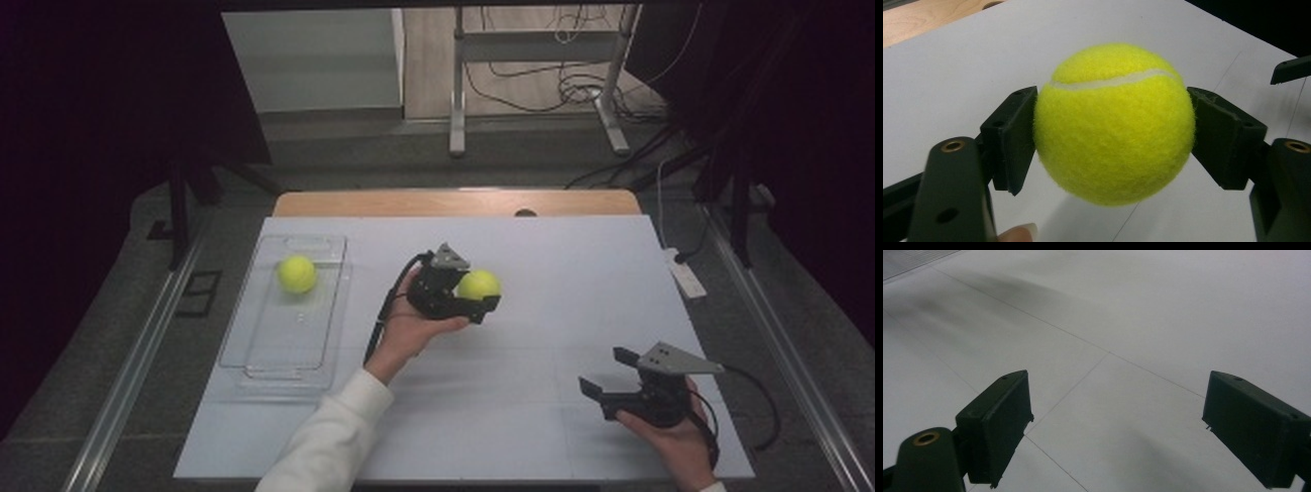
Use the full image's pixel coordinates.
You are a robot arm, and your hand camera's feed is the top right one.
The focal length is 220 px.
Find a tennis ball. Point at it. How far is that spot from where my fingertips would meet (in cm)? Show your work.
Where the fingertips would meet: at (1106, 111), depth ≈ 10.8 cm
Tennis ball: at (1114, 123), depth ≈ 7.5 cm
Ahead = object depth − fingertip depth = 7.5 − 10.8 = -3.3 cm
Right of the fingertips ≈ 0.1 cm
Down from the fingertips ≈ 0.5 cm
Distance = √(ahead² + right² + down²) = √((-3.3)² + 0.1² + 0.5²) = 3.3 cm
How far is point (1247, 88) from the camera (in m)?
0.291
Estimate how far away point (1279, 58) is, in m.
0.340
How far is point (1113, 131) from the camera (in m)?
0.075
